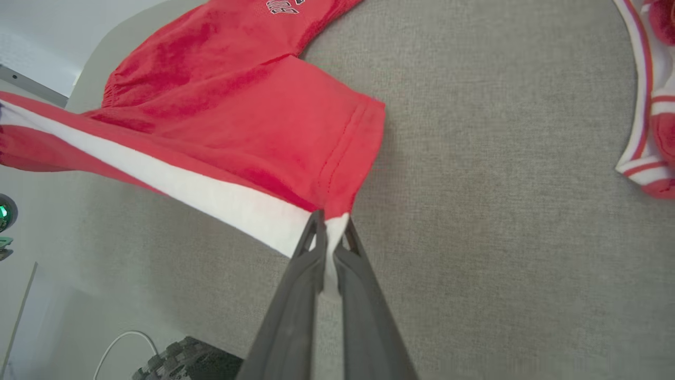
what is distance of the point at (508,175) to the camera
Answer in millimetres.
159 millimetres
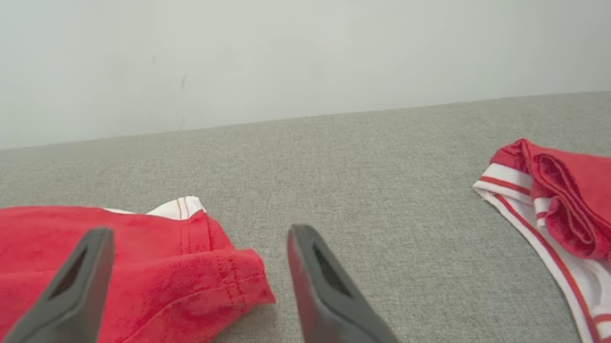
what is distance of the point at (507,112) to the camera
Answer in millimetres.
427 millimetres
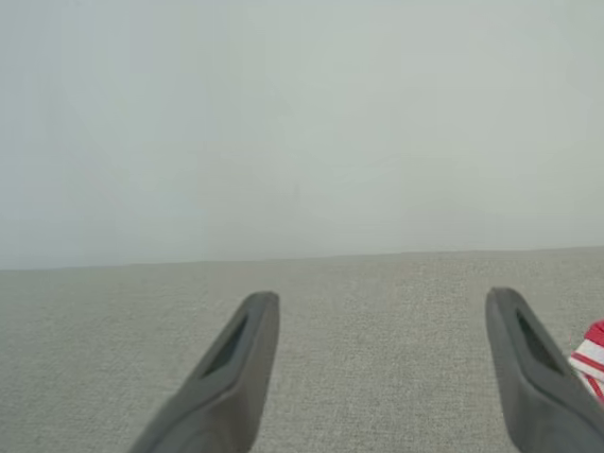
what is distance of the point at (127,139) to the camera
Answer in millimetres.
668 millimetres
